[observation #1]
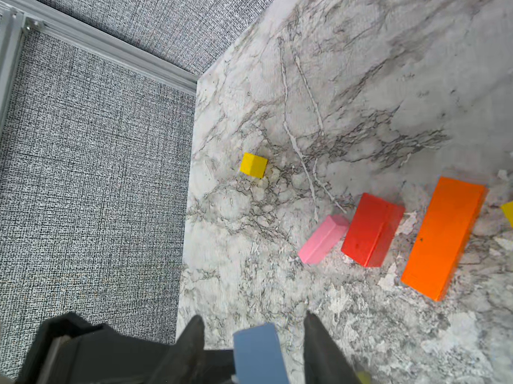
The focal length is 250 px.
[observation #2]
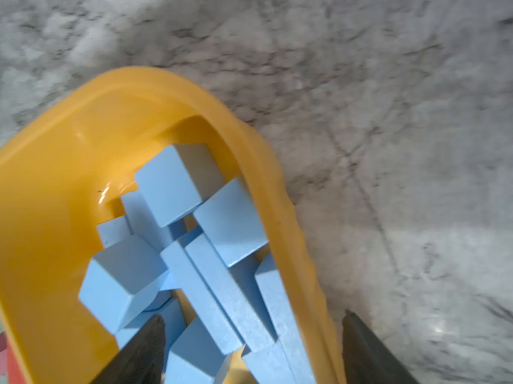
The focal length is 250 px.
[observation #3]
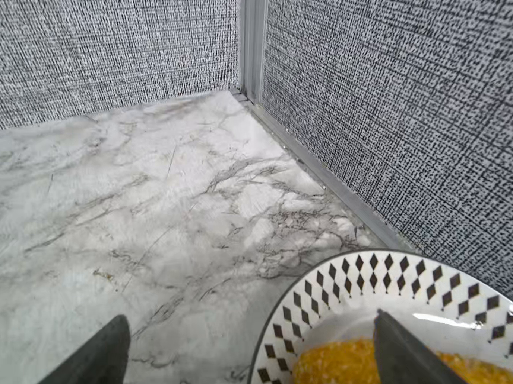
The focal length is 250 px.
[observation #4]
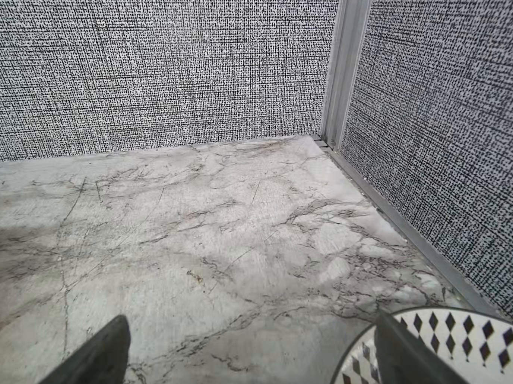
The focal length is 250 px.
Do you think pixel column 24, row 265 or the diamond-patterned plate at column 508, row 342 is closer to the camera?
The diamond-patterned plate at column 508, row 342
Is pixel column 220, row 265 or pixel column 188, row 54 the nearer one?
Pixel column 220, row 265
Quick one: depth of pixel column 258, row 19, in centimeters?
40.2 cm
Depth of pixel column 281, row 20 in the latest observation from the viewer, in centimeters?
41.0 cm
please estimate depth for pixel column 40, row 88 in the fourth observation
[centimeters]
38.2 cm
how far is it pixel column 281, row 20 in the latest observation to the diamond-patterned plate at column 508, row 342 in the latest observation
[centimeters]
45.1 cm
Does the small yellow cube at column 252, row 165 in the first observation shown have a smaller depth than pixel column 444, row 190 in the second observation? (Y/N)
N
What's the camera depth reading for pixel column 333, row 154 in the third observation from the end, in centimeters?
12.6 cm
